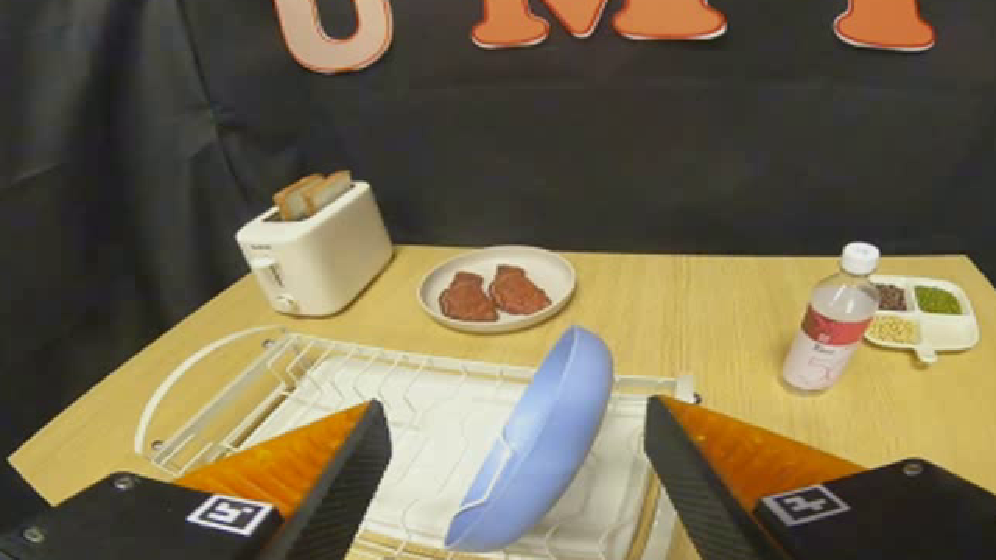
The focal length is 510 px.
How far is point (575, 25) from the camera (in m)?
0.590
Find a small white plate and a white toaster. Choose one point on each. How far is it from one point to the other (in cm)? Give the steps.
Small white plate: at (550, 273), depth ≈ 63.9 cm
White toaster: at (315, 257), depth ≈ 58.8 cm
Difference across the image ≈ 28.8 cm
Depth difference = 63.9 - 58.8 = 5.1 cm
Straight-line distance = sqrt(difference across the image^2 + depth difference^2) = sqrt(28.8^2 + 5.1^2) = 29.2 cm
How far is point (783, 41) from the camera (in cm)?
50.0
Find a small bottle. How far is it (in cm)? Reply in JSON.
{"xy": [839, 311], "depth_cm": 32.9}
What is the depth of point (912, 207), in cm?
52.4
